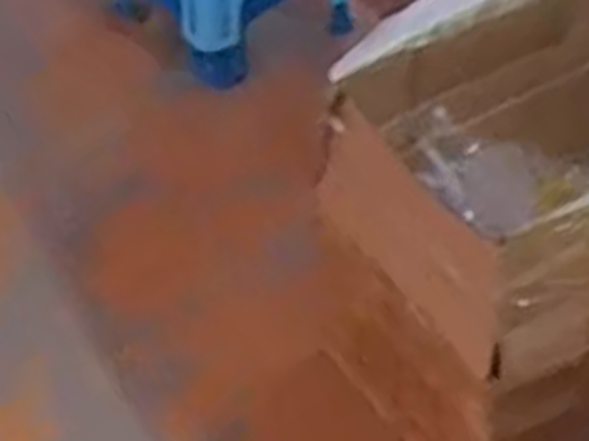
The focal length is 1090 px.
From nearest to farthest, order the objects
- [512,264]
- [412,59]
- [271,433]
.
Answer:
[512,264] < [412,59] < [271,433]

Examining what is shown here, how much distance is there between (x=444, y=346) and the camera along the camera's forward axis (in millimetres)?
1432

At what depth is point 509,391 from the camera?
4.056ft

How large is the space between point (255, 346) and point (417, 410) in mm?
307

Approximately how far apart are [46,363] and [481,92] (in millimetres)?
783

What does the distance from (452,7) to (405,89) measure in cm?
12.4

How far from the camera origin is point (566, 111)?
1.639m

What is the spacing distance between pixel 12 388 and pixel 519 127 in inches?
33.83

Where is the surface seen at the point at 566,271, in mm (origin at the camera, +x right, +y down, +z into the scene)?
(295, 56, 1176)

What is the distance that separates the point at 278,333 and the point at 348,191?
0.365 meters

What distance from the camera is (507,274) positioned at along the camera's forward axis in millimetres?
1135

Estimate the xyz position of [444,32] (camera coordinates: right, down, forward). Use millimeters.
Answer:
(197, -248, 1426)

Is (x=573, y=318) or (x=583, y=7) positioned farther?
(x=583, y=7)

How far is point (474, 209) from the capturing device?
1475 millimetres

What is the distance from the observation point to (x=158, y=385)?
1692mm

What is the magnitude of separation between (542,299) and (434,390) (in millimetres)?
327

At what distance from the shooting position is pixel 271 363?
1684 millimetres

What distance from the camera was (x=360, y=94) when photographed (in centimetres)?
140.1

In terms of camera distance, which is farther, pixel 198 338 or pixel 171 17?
pixel 171 17

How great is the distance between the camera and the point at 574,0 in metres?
1.516

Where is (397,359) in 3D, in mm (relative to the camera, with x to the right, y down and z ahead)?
(143, 194, 1522)

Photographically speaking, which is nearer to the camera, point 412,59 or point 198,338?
point 412,59

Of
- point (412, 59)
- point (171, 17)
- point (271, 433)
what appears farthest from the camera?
point (171, 17)
